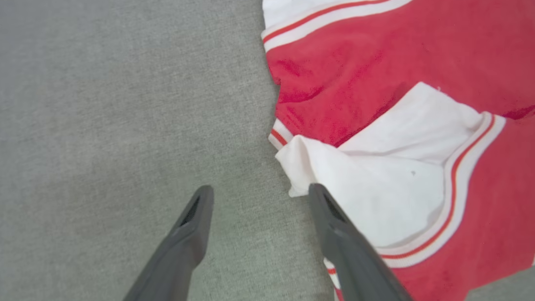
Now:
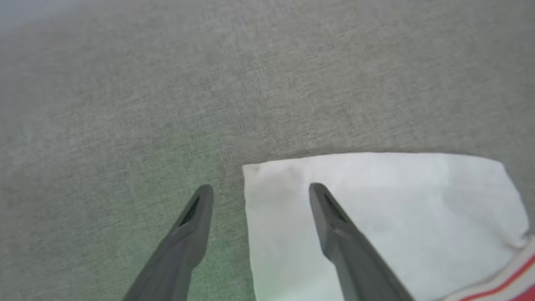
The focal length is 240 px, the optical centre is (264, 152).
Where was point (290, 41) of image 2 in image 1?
out of view
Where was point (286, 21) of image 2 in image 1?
out of view
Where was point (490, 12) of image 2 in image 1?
out of view
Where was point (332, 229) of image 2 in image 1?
on the gripper
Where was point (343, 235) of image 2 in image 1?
on the gripper
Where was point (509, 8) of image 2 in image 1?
out of view
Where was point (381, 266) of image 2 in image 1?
on the gripper
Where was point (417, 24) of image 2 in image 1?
out of view
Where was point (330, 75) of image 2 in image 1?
out of view
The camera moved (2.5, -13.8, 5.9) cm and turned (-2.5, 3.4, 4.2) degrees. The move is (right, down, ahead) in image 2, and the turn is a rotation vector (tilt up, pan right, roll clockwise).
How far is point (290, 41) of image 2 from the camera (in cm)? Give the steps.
Same point in image 1: out of view, so can't triangulate
Estimated depth ≈ 16.4 cm
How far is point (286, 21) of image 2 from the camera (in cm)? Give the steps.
Same point in image 1: out of view, so can't triangulate
Estimated depth ≈ 16.4 cm
